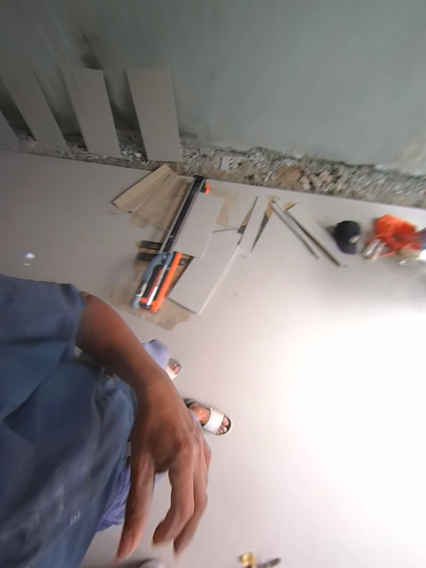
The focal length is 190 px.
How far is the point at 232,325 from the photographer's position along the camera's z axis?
1397mm

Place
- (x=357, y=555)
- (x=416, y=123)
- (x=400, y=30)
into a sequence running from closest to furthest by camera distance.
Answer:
(x=357, y=555) → (x=400, y=30) → (x=416, y=123)

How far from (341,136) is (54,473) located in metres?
2.25

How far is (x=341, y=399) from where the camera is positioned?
3.965ft

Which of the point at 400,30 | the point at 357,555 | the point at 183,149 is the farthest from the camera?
the point at 183,149

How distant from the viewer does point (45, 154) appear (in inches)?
78.07

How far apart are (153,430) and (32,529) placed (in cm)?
9.2

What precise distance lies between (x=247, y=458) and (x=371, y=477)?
0.63m

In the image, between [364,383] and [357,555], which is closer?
[357,555]

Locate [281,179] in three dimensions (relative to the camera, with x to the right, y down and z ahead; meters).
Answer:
(0.617, -0.945, 1.738)

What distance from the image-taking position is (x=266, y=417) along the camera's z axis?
50.43 inches

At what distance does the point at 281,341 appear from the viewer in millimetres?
1368

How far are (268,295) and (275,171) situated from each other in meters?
1.21

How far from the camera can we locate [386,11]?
959 mm

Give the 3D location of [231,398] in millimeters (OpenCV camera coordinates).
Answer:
(135, 815, 1369)

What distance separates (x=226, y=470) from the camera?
1.15m

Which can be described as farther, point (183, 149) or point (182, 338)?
point (183, 149)

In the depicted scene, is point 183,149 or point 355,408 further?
point 183,149

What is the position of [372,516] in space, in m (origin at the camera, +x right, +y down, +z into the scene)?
(0.752, 1.096, 0.907)

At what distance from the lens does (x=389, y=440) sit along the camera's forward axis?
3.441 feet

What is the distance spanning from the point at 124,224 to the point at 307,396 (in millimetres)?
1920

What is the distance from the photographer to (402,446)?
1016 millimetres

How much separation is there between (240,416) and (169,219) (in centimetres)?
156.0
